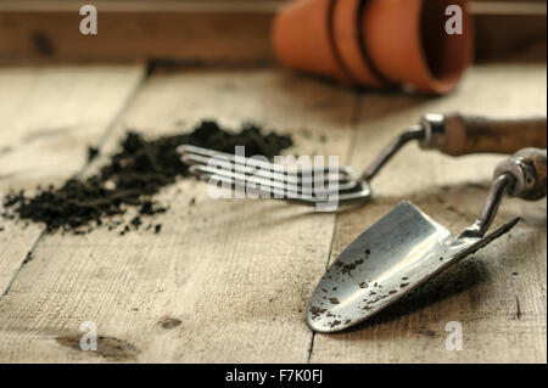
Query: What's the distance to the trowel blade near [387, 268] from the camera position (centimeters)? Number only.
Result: 67.8
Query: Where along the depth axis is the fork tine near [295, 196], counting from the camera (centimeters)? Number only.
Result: 77.8
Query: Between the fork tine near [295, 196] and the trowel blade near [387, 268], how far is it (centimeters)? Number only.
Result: 12.1
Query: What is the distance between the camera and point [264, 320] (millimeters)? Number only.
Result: 661
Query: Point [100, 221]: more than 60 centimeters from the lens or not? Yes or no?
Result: Yes.
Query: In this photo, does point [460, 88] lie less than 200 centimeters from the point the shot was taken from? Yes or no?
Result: Yes.
